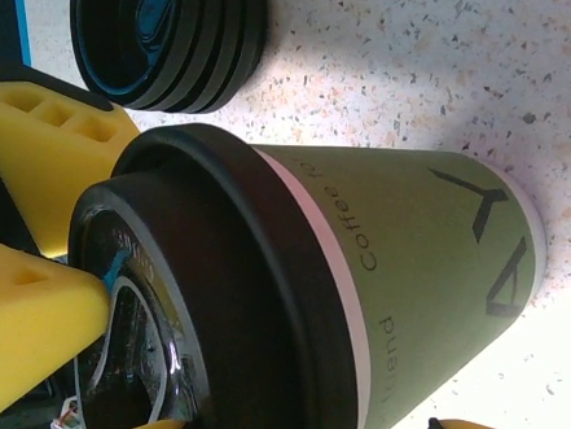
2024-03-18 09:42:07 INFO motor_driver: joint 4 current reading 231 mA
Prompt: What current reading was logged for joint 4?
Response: The logged current for joint 4 was 231 mA.

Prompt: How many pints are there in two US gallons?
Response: There are 16 pints in two US gallons.

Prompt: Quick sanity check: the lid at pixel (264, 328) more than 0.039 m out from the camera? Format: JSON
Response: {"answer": true}

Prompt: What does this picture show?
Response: A green paper coffee cup with a black lid lies on a speckled surface, with stacked black round objects and yellow gripper fingers nearby.

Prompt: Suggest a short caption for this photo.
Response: Green coffee cup on its side

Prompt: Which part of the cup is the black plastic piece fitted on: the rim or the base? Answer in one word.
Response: Rim

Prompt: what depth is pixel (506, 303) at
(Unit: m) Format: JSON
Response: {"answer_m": 0.132}

